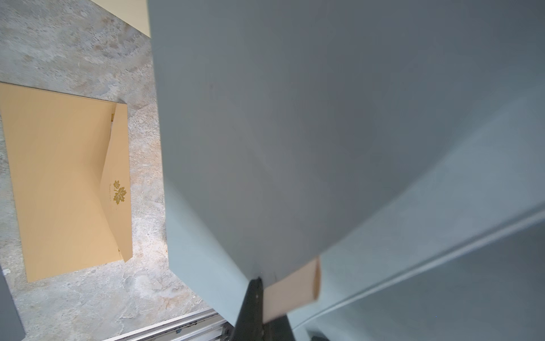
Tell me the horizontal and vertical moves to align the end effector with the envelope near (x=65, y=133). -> left 24.0 cm / up 3.2 cm
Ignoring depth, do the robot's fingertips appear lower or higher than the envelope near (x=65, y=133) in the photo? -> lower
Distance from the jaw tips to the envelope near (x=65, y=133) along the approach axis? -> 16.7 cm
